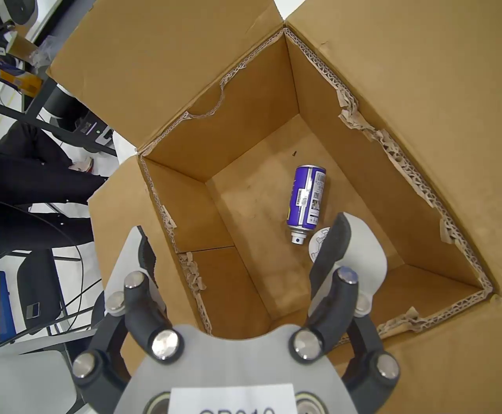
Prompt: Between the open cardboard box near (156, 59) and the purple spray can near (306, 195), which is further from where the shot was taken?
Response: The purple spray can.

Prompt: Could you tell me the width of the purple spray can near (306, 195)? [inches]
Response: 1.7 inches.

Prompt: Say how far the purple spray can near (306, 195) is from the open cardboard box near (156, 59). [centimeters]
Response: 24.3 centimeters.

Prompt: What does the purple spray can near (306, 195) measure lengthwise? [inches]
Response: 4.6 inches.

